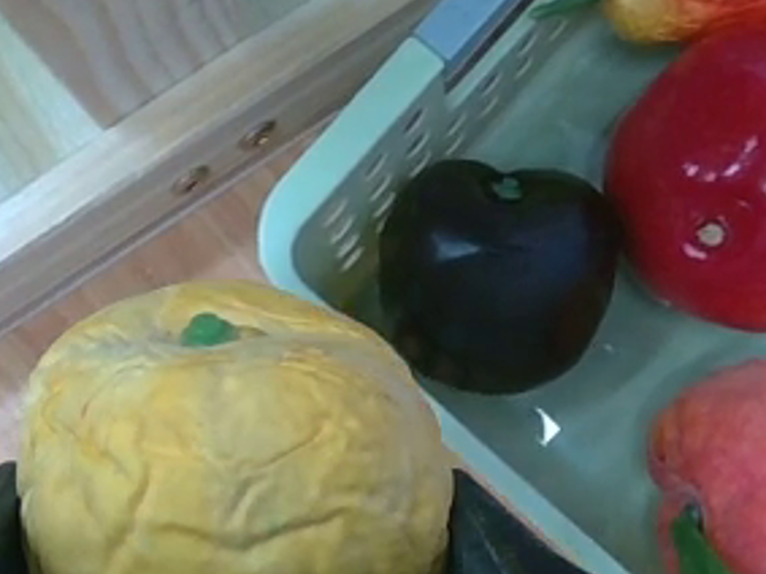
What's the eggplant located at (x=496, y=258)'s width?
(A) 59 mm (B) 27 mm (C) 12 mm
A
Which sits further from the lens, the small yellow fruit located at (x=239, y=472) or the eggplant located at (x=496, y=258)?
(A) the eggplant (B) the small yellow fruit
A
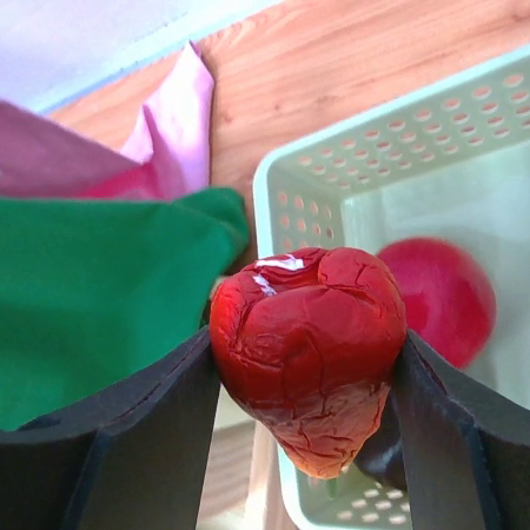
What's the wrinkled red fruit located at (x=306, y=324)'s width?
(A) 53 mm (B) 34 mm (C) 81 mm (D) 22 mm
A
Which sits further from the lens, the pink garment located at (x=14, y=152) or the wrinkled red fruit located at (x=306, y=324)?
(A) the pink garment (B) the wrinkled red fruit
A
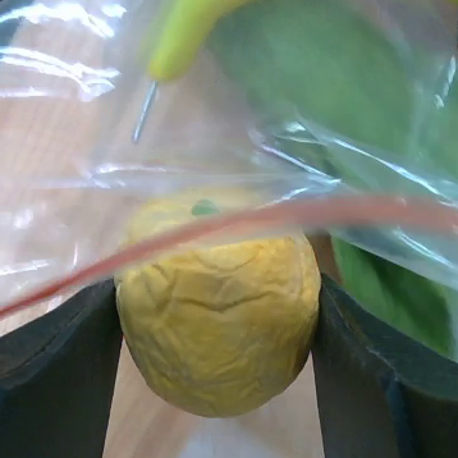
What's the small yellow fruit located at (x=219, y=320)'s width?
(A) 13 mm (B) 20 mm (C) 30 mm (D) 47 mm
D
